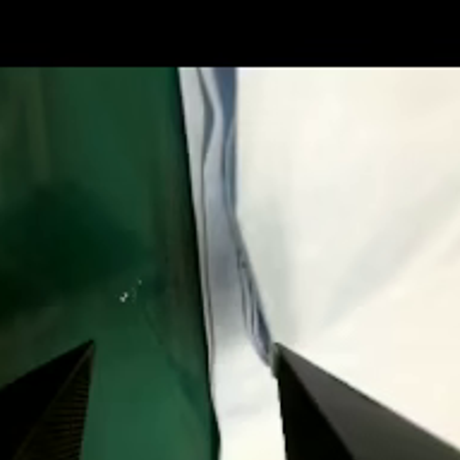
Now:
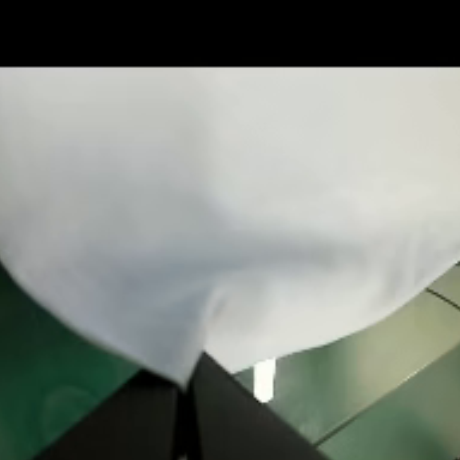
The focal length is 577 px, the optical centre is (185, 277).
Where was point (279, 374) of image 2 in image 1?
out of view
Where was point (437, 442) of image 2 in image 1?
out of view
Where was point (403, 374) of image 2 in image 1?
out of view
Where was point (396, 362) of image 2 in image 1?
out of view
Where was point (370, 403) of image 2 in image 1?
out of view
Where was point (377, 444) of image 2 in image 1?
out of view
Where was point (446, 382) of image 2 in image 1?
out of view
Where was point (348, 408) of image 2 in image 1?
out of view
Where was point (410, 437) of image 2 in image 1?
out of view
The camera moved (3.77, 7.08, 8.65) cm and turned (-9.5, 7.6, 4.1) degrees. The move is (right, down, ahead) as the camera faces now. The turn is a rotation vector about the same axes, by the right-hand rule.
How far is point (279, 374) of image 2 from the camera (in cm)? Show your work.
In image 1: out of view, so can't triangulate
Estimated depth: about 32.3 cm
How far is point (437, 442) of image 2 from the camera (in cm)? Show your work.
In image 1: out of view, so can't triangulate
Estimated depth: about 48.2 cm
